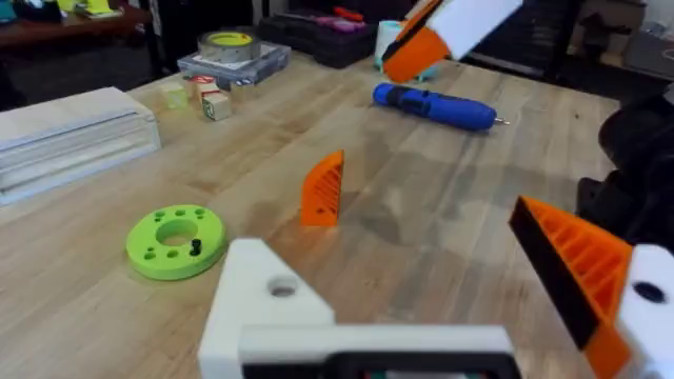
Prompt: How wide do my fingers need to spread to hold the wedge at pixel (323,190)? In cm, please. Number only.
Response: 4.2

